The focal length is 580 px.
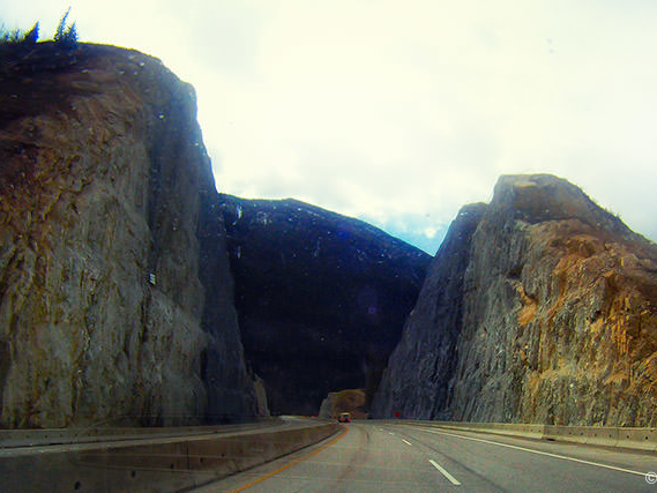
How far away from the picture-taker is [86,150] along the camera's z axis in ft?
106

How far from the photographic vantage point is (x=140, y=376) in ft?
118

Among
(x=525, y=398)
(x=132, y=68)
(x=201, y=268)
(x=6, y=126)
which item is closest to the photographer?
(x=6, y=126)

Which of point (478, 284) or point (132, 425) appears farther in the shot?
point (478, 284)

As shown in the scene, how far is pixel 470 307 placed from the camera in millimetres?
58184

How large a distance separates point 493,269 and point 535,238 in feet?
35.1

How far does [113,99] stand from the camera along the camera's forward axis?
37.4 meters

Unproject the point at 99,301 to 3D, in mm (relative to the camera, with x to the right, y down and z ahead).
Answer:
(-11770, 2889, 31645)

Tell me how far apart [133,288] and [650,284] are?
28.7 meters

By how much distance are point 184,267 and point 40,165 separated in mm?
18885

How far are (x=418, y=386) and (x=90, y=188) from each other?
48.9 m

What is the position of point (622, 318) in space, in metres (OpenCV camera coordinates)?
(14.04, 3.42, 26.53)

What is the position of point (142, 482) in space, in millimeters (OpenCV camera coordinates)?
(-2162, 2773, 7106)

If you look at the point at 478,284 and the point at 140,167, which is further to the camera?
the point at 478,284

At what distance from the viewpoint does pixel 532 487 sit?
7.80m

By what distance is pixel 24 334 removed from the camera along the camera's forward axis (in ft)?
83.2

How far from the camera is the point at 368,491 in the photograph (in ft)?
26.4

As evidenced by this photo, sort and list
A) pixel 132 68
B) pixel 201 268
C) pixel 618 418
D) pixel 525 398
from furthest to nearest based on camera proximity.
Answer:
pixel 201 268 > pixel 132 68 > pixel 525 398 > pixel 618 418

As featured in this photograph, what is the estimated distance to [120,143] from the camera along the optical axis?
36253mm

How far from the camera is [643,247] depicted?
1315 inches

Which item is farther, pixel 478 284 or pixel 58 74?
pixel 478 284

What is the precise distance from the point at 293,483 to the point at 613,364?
22.0 metres

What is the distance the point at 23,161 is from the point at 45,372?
9552 millimetres
